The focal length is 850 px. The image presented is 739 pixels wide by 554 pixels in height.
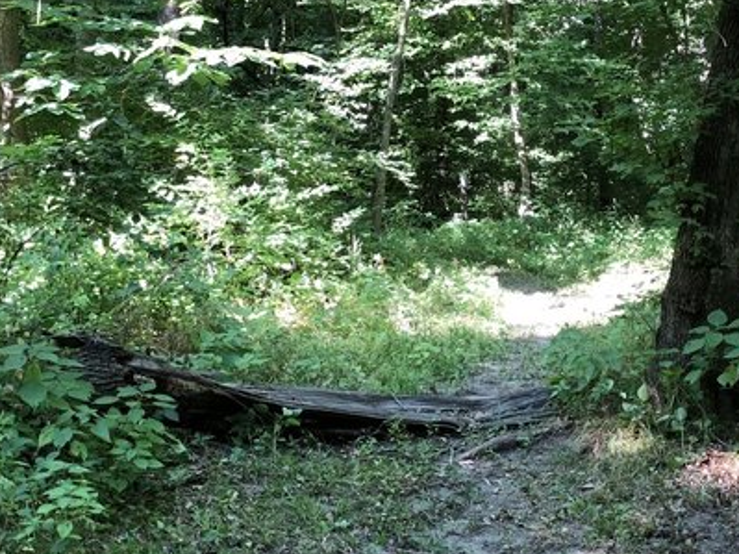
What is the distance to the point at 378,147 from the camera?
1438 cm

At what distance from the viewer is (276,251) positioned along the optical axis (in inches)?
370

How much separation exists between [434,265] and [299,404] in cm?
715

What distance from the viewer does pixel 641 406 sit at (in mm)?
5151

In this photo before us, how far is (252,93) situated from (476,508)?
33.0 ft

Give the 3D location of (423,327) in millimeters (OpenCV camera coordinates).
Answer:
(560, 495, 8847)

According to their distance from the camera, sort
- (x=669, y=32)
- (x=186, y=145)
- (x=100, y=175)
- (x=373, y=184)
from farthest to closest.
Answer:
(x=373, y=184), (x=186, y=145), (x=100, y=175), (x=669, y=32)

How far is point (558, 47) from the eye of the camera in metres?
14.8

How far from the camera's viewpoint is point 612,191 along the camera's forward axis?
18.9 meters

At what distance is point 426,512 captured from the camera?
470 centimetres

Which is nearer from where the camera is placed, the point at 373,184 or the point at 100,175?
the point at 100,175

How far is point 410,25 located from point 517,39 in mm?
2968

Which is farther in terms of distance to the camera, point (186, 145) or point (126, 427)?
point (186, 145)

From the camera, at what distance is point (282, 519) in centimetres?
438

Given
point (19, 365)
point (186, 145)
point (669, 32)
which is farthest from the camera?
point (186, 145)

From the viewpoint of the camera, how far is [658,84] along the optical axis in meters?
5.02

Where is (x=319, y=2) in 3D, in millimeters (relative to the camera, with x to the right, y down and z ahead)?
(-924, -5083, 15386)

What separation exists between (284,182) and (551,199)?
900 centimetres

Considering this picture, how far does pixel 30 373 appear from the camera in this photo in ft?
13.0

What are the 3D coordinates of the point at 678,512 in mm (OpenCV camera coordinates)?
(1555, 1168, 4344)

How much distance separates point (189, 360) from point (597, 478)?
2.74 metres

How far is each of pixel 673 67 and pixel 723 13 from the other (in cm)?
48

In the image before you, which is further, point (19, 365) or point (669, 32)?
point (669, 32)
